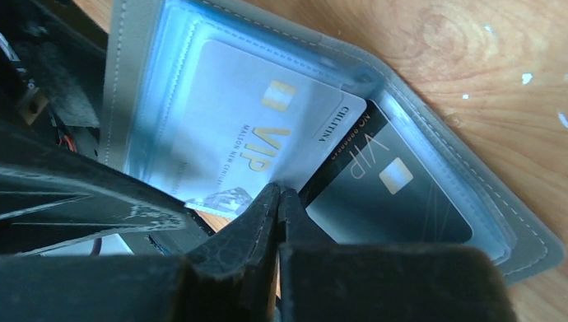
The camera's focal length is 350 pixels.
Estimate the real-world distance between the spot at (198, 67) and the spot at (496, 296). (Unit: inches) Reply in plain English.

Looks like 3.9 inches.

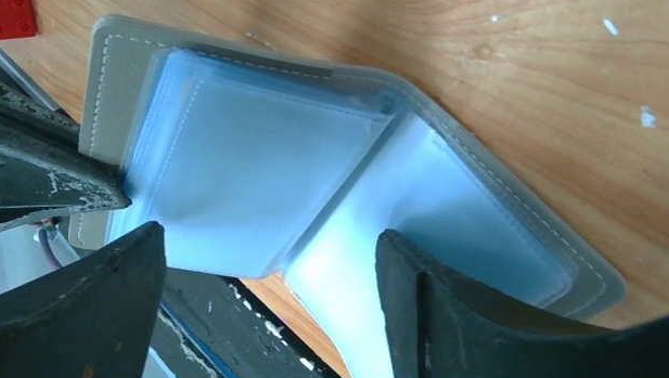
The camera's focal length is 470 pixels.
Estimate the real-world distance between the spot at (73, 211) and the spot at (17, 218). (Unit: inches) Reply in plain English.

Looks like 0.7 inches.

